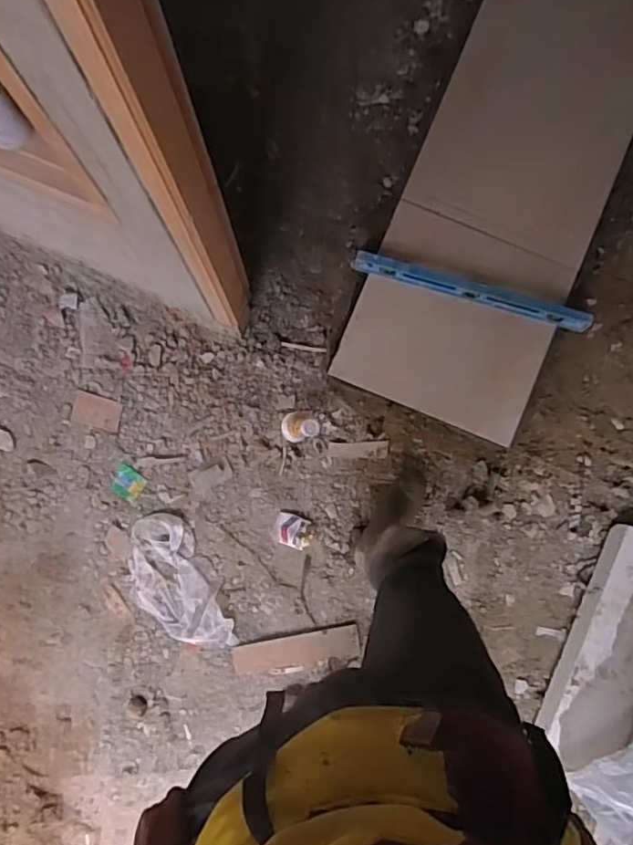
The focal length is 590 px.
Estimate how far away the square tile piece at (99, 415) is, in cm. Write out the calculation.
Opposite edges: (72, 405), (121, 419)
Physical span ≈ 13.2 cm
Span in the image = √((121 − 72)² + (419 − 405)²) = 51 px
Depth = focal length × physical span ÷ span in the image = 590 × 13.2 ÷ 51 = 152.7 cm
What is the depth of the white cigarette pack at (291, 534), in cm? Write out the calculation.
Opposite edges: (294, 513), (294, 550)
Physical span ≈ 9.6 cm
Span in the image = 550 − 513 = 37 px
Depth = focal length × physical span ÷ span in the image = 590 × 9.6 ÷ 37 = 153.1 cm
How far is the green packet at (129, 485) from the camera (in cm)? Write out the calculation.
Opposite edges: (114, 473), (142, 493)
Physical span ≈ 9.0 cm
Span in the image = √((142 − 114)² + (493 − 473)²) = 34 px
Depth = focal length × physical span ÷ span in the image = 590 × 9.0 ÷ 34 = 156.2 cm
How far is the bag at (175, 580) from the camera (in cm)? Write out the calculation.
Opposite edges: (143, 516), (204, 648)
Physical span ≈ 36.9 cm
Span in the image = √((204 − 143)² + (648 − 516)²) = 145 px
Depth = focal length × physical span ÷ span in the image = 590 × 36.9 ÷ 145 = 150.1 cm
